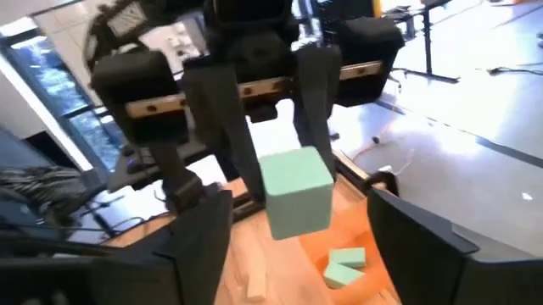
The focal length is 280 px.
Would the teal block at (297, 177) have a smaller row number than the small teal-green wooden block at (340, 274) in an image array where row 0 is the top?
yes
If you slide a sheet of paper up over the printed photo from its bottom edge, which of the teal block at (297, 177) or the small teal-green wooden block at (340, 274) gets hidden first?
the small teal-green wooden block
